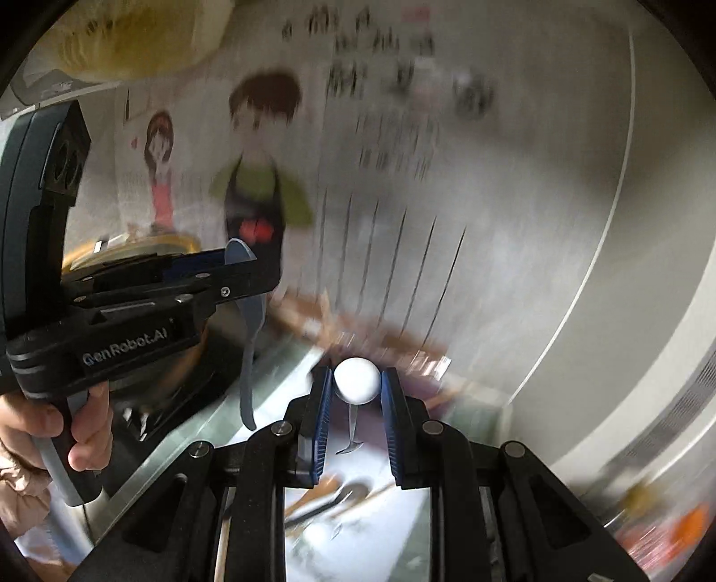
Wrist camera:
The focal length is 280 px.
What's the camera's distance to the white-headed utensil at pixel [357, 379], in cm? Round it. Digits only.
11
Tell me the distance between the camera and pixel [496, 414]. Measure in cm. Round it. Digits only.
41
From where this photo was taken, how far away is the wall poster at pixel [381, 134], in cm? Round it. Digits only.
31
Find the depth of pixel [404, 513]. Measure in cm. Round it. Digits only.
30
Tell me how far into the scene pixel [409, 226] sits, measured from the camera. Measure in cm. Round it. Digits only.
36
